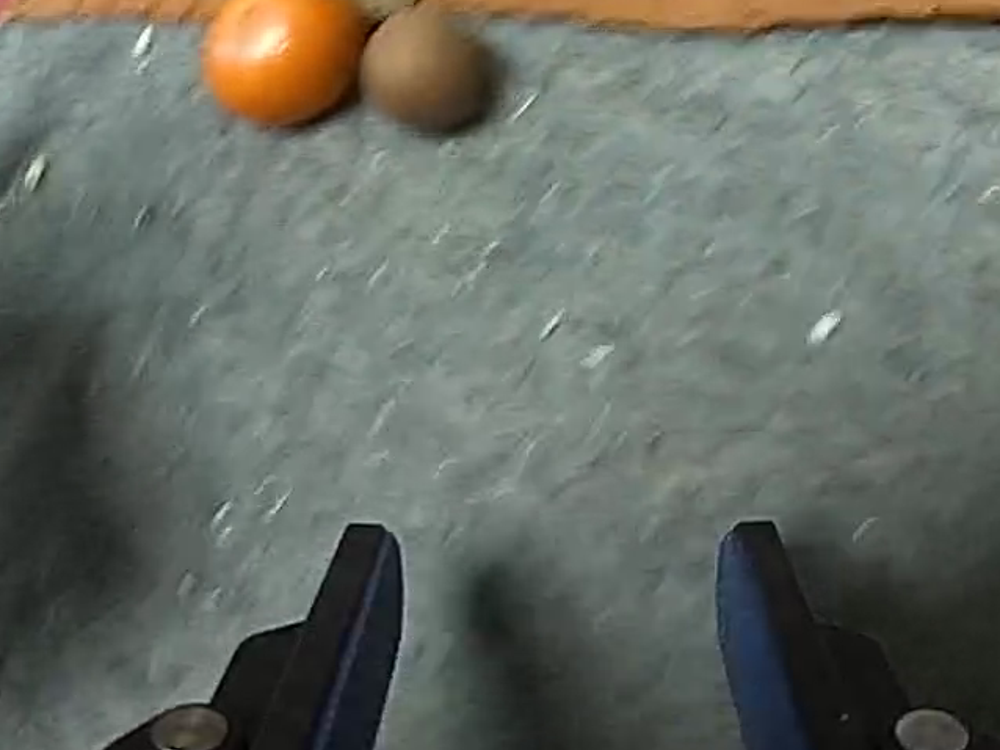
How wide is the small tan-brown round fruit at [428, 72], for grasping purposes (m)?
0.025 m, roughly.
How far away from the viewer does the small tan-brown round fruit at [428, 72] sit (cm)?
Depth: 17.5 cm.
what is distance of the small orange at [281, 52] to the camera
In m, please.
The small orange at [281, 52] sits about 0.181 m away.
